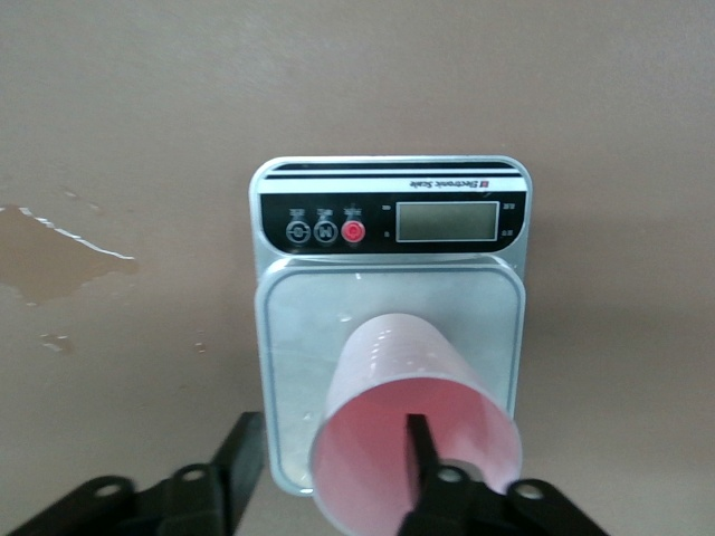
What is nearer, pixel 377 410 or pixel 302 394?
pixel 377 410

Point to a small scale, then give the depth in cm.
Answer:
[302,335], 23.9 cm

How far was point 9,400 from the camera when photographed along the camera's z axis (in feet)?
0.924

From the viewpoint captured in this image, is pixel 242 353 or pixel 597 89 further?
pixel 242 353

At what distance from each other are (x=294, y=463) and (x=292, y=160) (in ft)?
0.589

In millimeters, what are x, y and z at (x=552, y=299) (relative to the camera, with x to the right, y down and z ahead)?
(120, 17, 270)

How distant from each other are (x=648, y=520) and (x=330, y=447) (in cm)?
30.9

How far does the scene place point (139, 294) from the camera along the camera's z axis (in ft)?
0.860

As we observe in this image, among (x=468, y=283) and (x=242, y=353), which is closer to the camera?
(x=468, y=283)

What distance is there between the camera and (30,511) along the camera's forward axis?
309mm

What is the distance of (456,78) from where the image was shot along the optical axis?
231 millimetres

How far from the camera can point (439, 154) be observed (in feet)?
0.795

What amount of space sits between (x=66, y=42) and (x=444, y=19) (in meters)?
0.195

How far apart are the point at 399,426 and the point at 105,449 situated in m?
0.219

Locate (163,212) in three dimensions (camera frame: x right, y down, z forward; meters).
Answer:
(-0.114, -0.035, 0.248)

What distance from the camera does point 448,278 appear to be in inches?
9.35

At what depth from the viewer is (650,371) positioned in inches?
11.32

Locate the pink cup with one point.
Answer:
[390, 381]

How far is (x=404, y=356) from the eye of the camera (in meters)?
0.167
